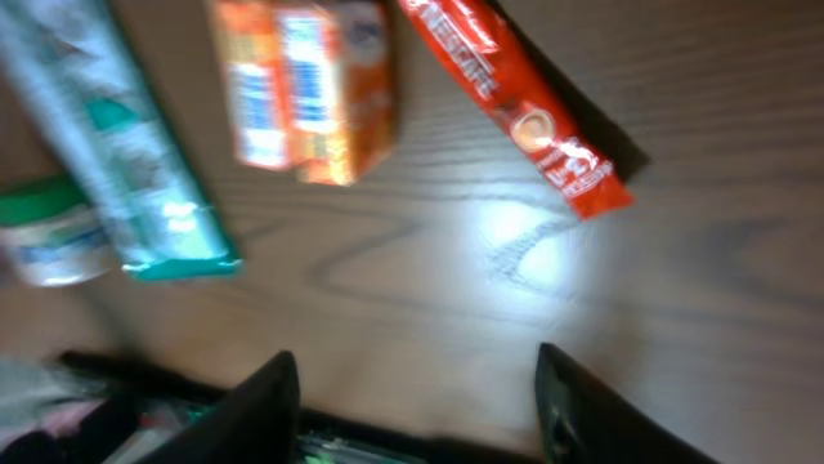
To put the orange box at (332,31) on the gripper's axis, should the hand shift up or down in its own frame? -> up
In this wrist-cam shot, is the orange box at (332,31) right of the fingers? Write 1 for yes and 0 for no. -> 0
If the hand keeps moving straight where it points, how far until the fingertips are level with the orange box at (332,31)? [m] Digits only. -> 0.110
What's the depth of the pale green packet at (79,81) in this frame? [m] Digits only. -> 0.299
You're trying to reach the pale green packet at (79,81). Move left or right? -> left
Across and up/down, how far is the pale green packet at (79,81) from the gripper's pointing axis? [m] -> left by 0.239, up by 0.045
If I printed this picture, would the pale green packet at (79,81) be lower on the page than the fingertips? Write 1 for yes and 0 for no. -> 0
